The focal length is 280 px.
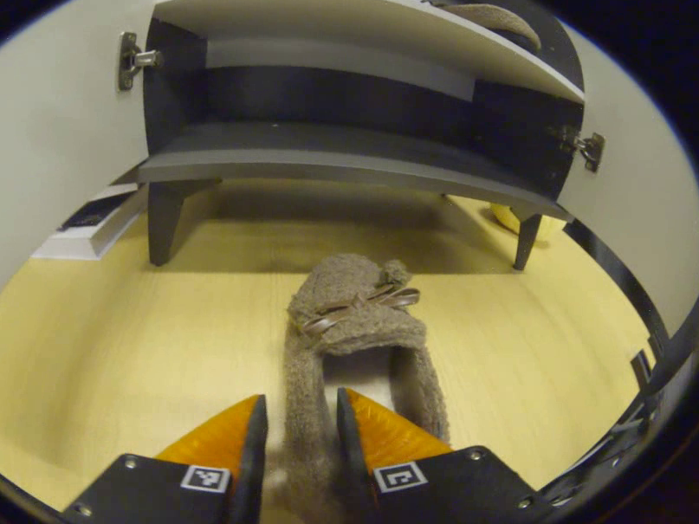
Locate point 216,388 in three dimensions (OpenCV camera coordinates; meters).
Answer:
(-0.088, 0.100, 0.156)

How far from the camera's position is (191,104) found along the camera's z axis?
258 millimetres

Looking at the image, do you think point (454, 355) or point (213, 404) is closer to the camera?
point (213, 404)

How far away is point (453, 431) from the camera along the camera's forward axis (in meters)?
0.159

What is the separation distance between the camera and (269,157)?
19.6 centimetres

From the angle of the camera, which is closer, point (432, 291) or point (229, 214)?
point (432, 291)

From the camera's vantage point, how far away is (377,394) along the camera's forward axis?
0.170 metres

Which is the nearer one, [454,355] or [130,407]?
[130,407]

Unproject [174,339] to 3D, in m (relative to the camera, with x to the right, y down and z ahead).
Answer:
(-0.134, 0.070, 0.176)

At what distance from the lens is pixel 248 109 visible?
36.1cm

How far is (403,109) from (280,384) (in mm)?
499

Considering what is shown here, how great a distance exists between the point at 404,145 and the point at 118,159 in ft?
0.983

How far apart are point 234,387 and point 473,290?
0.267m

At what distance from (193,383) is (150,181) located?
0.181 metres

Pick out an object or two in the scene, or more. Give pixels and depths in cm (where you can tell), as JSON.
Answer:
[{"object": "thin bow strap", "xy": [325, 322]}, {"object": "pale yellow wood-grain floor", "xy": [83, 363], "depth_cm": 12.9}]

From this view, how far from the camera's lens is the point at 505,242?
421 mm

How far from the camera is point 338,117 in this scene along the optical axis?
41.0 cm

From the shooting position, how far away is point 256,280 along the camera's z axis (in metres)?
0.246
